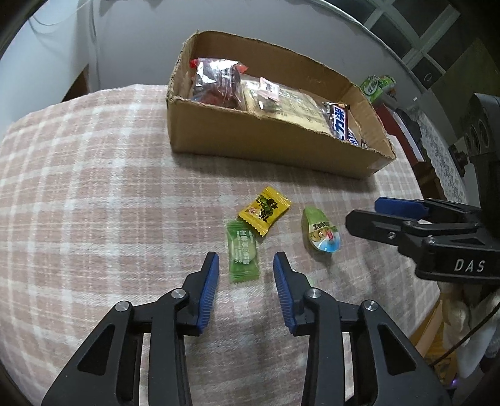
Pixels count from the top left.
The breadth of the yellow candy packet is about 2.4 cm.
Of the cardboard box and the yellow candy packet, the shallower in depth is the cardboard box.
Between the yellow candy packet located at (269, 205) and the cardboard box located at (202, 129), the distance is 8.3 cm.
